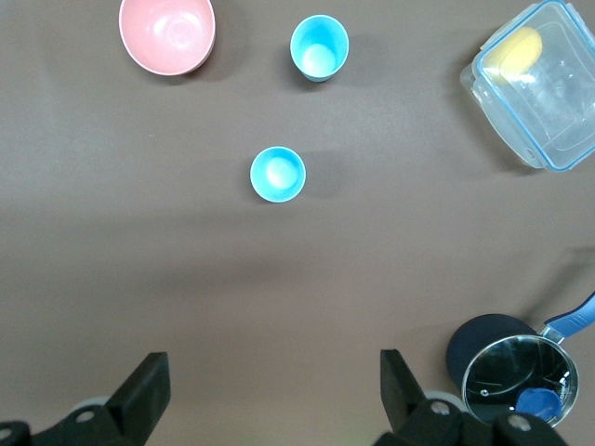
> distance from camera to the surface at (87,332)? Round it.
Estimated at 65 cm.
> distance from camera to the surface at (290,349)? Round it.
Estimated at 64 cm.
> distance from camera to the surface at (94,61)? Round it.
Estimated at 56 cm.
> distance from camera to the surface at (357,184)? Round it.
Estimated at 58 cm.
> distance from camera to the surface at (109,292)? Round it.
Estimated at 63 cm.
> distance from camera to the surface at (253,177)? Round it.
Estimated at 55 cm.
